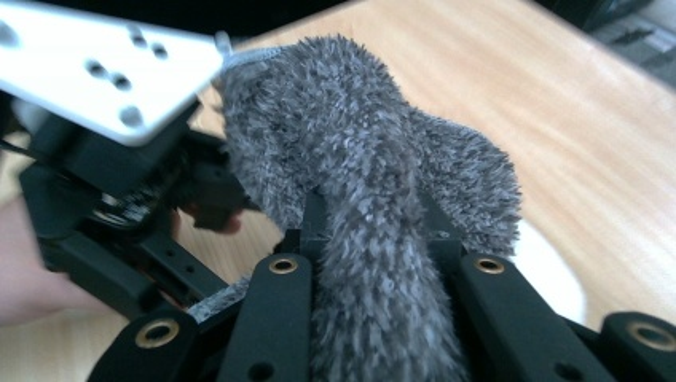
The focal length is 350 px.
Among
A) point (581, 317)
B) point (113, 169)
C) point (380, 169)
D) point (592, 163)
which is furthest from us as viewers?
point (592, 163)

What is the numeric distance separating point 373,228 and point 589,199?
257mm

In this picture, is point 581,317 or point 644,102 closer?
point 581,317

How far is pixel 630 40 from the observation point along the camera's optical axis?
1262mm

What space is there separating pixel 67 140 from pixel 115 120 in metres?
0.022

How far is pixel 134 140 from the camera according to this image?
0.334 ft

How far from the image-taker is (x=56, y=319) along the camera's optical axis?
241 millimetres

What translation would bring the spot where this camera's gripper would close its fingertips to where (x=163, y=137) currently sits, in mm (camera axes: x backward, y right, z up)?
(-8, -70, 25)

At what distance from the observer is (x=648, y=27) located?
4.240 feet

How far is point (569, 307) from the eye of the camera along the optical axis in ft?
0.721

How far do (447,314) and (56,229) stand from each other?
0.129 metres

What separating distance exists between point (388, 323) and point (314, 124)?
0.059 metres

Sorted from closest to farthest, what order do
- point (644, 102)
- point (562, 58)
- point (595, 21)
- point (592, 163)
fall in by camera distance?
point (592, 163)
point (644, 102)
point (562, 58)
point (595, 21)

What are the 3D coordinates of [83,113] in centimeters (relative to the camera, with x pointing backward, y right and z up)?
(-9.4, -6.9, 2.1)

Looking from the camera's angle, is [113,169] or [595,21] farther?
[595,21]

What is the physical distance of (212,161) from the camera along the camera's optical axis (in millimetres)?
173

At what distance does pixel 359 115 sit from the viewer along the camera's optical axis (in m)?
0.096

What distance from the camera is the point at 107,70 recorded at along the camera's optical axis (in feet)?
0.340

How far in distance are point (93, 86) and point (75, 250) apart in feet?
0.190

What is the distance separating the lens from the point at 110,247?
131 millimetres

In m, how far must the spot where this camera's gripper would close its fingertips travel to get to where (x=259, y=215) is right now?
0.175

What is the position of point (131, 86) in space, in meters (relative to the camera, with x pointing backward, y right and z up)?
(-0.106, -0.063, 0.032)

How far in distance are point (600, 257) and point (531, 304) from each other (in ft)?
0.749

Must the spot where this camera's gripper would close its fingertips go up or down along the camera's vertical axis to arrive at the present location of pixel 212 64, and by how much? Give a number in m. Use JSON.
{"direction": "up", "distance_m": 0.049}

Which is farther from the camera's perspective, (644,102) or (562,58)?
(562,58)

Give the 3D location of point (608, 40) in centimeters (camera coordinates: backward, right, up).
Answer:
(-127.3, 100.3, 55.7)

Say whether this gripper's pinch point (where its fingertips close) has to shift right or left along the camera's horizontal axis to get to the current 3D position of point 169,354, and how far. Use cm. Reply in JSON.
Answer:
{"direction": "left", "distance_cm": 3.4}
